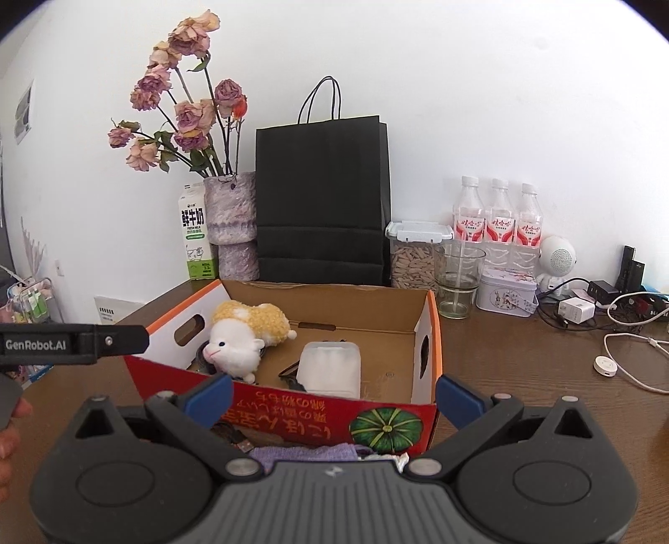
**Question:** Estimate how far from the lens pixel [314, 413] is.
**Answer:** 24.0 centimetres

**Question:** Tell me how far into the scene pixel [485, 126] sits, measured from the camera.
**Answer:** 49.0 centimetres

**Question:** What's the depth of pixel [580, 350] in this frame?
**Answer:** 36.3 centimetres

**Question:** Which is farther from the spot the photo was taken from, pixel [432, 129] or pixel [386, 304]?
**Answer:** pixel [432, 129]

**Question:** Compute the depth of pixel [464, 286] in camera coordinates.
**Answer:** 46.5 centimetres

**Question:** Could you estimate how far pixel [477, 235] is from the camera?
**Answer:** 53.0 centimetres

